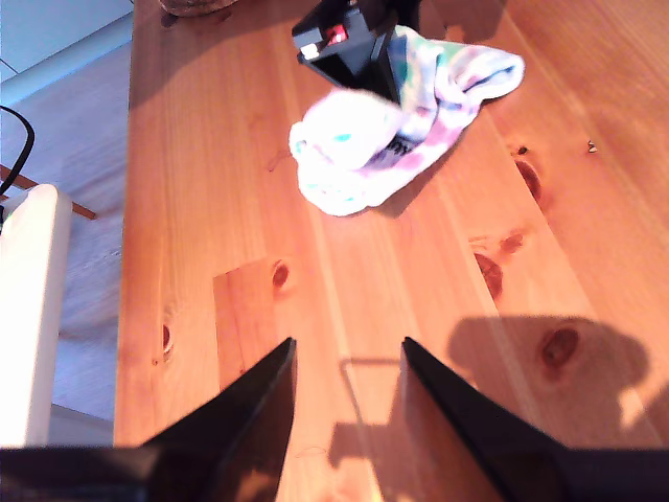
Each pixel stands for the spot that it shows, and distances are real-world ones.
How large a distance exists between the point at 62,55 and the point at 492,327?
2343 mm

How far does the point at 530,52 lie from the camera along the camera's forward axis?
1.159ft

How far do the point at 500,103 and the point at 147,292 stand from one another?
30.6 centimetres

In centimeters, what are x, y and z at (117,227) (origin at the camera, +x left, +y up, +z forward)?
(74.4, 7.8, 159.3)

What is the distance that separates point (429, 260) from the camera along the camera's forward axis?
309 millimetres

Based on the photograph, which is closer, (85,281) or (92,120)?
(85,281)

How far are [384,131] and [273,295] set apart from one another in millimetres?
137

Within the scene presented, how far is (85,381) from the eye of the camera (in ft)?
4.459

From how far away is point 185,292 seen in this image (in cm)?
37.0

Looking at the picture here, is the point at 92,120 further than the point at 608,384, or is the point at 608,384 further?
the point at 92,120

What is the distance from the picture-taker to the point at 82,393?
1.345 m

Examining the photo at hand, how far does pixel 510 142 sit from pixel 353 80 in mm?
115

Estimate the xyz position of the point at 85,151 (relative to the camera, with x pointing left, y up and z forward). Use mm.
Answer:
(990, 387, 1854)

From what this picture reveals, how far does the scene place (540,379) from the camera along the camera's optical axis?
0.256 metres

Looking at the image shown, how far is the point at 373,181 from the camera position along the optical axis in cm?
32.3

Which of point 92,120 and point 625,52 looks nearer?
point 625,52

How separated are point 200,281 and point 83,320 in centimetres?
130.5

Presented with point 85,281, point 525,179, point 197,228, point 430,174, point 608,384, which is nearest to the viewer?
point 608,384

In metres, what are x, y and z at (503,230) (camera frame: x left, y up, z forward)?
(-0.102, 0.013, 0.300)

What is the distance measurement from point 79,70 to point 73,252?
1.009m

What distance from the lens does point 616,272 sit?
0.872 feet

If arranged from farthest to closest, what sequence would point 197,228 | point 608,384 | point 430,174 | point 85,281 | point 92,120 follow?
point 92,120
point 85,281
point 197,228
point 430,174
point 608,384

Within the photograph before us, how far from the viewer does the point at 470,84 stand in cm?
33.7
